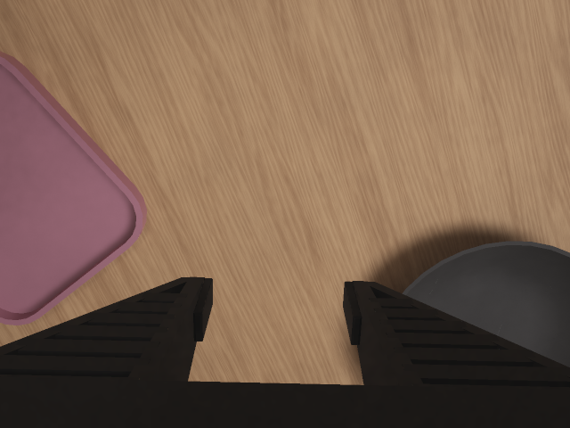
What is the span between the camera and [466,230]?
1.315 ft

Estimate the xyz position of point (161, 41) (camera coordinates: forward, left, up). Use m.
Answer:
(0.352, 0.081, 0.113)

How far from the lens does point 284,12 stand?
347 mm

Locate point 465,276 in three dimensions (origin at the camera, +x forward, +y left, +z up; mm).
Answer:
(408, -137, -48)

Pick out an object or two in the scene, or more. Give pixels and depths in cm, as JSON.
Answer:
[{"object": "tray", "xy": [54, 201], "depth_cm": 38.5}]

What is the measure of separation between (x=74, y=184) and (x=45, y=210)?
0.031 meters

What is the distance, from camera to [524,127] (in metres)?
0.375

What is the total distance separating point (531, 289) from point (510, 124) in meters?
0.131

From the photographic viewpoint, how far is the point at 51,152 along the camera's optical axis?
373mm

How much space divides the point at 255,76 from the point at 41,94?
140mm

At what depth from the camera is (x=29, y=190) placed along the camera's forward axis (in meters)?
0.382

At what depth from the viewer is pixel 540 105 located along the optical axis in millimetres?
370

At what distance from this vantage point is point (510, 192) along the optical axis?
1.283 ft

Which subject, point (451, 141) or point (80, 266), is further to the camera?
point (80, 266)

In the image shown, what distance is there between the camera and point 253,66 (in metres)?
0.358

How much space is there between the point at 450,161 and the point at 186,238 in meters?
0.199

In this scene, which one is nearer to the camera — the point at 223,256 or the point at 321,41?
the point at 321,41

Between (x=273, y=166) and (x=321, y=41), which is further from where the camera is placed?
(x=273, y=166)
